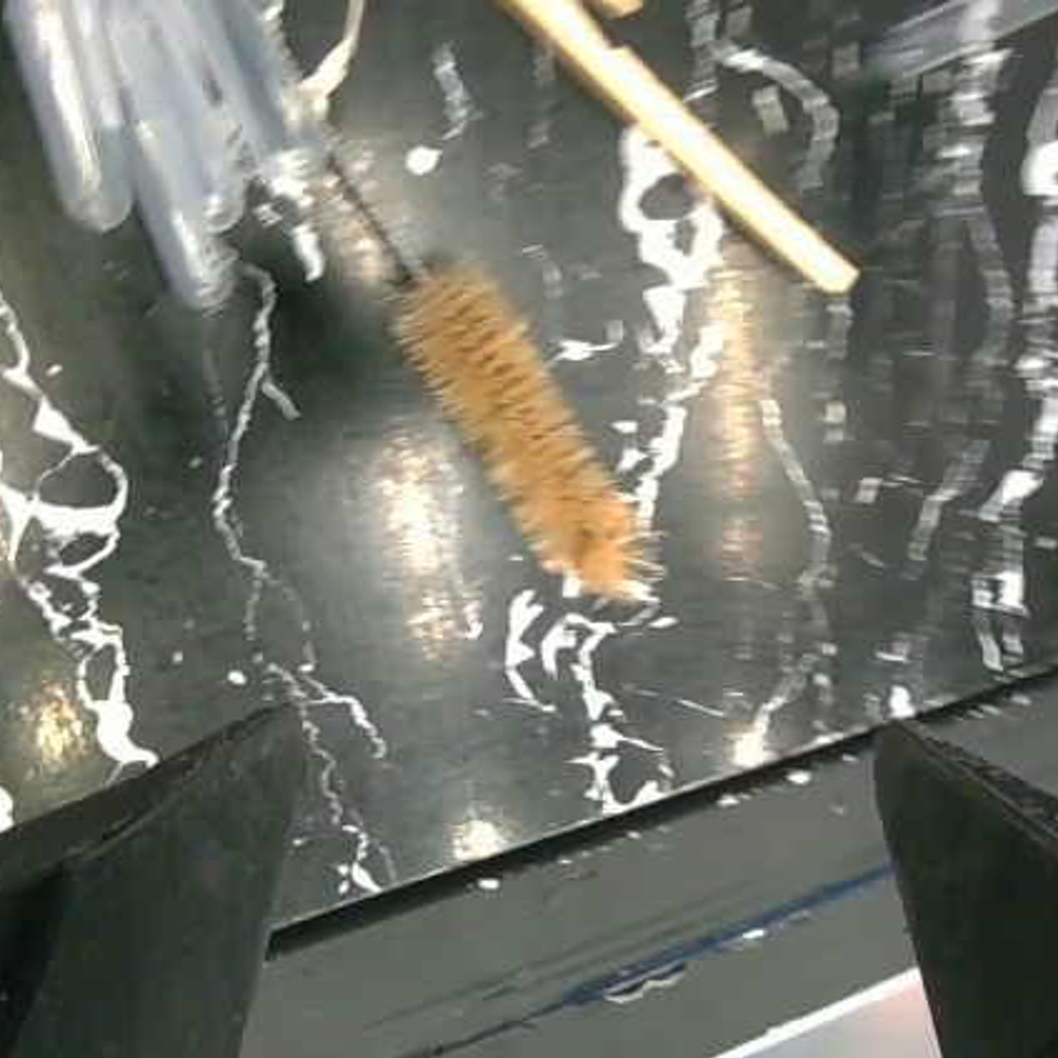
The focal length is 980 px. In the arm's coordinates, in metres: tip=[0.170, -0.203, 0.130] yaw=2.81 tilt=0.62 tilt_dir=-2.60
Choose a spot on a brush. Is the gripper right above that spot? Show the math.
Brush: at (516, 426)
Spot straight below the gripper: (405, 515)
Offset right in the image ~ 0.024 m
Offset up in the image ~ 0.025 m
Image right, in the arm's axes = (cos(yaw), sin(yaw)) = (cos(2.81), sin(2.81)) = (-0.946, 0.326)
Image up, in the arm's axes = (-sin(yaw), cos(yaw)) = (-0.326, -0.946)
Move = offset right * image right + offset up * image up = 0.024 * (-0.946, 0.326) + 0.025 * (-0.326, -0.946) = (-0.031, -0.016) m
Goal = tip + move = (0.170, -0.203) + (-0.031, -0.016) = (0.139, -0.219) m
Length of the move = sqrt((-0.031)**2 + (-0.016)**2) = 0.035 m
Lined up (within 0.02 m)? 0.035 >= 0.02, so no
